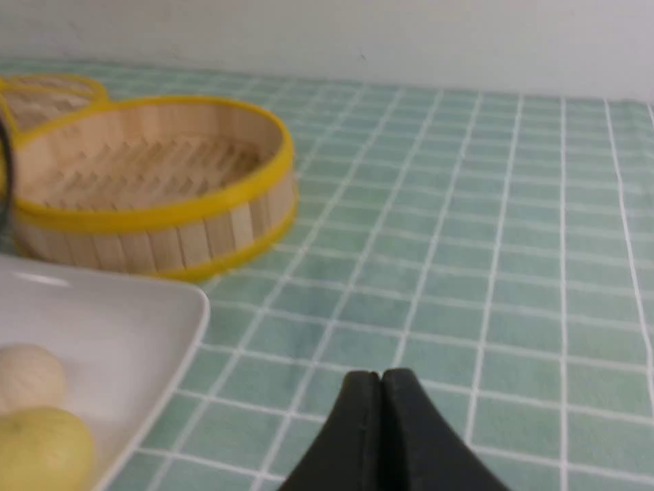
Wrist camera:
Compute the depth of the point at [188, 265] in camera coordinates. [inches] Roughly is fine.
18 in, roughly.
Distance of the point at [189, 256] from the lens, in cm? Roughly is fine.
44 cm from the camera.
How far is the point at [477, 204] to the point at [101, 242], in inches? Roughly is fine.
Roughly 12 in in a straight line.
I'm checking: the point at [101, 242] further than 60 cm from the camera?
No
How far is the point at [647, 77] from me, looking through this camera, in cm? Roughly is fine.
Its depth is about 71 cm.
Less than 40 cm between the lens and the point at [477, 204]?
No
